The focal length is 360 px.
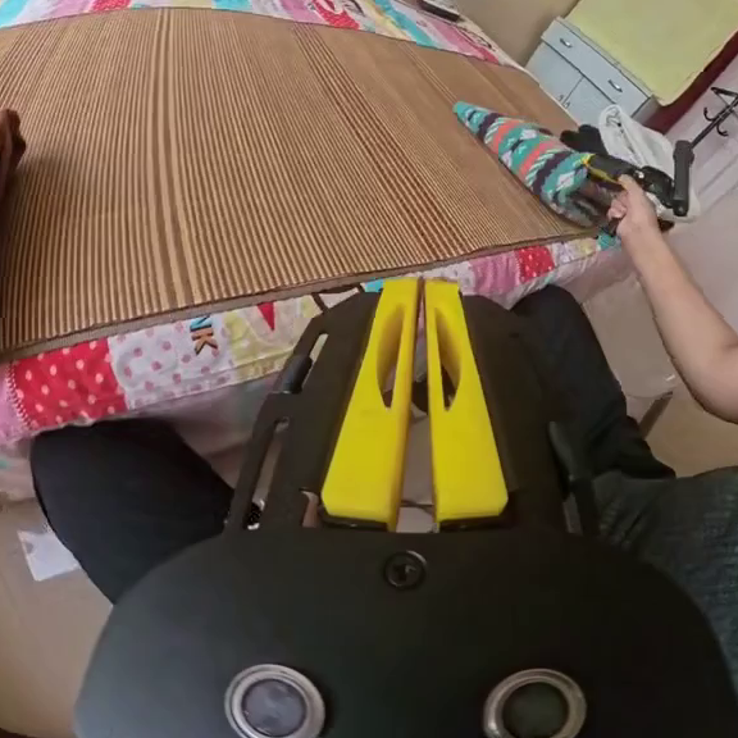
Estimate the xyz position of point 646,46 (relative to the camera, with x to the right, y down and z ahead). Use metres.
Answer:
(1.911, -2.165, 1.316)

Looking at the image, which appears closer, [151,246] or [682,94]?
[151,246]

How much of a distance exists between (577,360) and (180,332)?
0.657 meters

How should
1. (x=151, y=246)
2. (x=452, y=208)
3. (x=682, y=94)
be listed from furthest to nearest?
(x=682, y=94) > (x=452, y=208) > (x=151, y=246)

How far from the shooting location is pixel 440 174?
0.662 meters

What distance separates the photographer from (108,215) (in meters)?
0.399

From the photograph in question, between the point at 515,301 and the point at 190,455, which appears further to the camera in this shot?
the point at 515,301

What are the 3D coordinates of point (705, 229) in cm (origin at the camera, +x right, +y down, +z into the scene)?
(263.6, -95.9, 188.2)

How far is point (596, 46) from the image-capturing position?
1.540 meters

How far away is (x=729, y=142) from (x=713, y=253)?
2.974 ft

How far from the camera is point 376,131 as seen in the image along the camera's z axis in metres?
0.647

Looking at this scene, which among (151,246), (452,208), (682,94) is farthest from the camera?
(682,94)

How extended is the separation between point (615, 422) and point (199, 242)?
717mm

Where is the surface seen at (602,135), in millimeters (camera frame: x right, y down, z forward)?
(725, -704, 803)

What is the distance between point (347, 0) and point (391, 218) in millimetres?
1235

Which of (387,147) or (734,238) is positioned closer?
(387,147)

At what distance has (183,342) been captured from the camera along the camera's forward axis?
16.10 inches

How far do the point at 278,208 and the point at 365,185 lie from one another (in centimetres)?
17.4

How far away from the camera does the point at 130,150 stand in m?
0.433

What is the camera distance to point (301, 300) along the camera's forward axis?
1.543 ft

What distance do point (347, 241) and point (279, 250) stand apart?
107 millimetres

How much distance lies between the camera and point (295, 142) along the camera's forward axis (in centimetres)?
55.7

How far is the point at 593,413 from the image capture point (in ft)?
1.825
